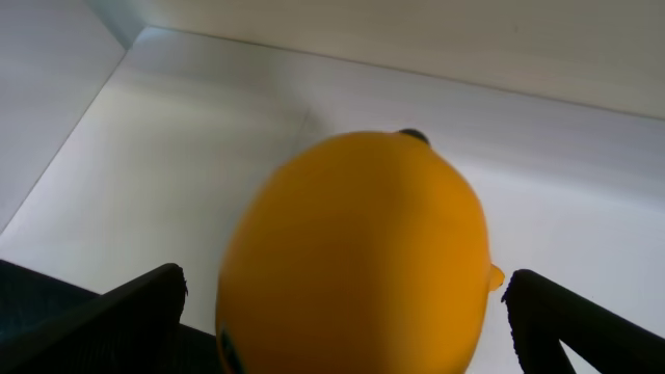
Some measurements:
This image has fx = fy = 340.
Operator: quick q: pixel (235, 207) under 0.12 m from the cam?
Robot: No
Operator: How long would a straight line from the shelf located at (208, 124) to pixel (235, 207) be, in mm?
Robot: 66 mm
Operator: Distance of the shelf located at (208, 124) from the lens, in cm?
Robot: 23 cm
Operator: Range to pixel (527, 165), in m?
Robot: 0.20 m
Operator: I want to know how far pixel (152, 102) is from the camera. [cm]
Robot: 24 cm
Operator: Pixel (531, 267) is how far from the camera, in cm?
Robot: 18 cm
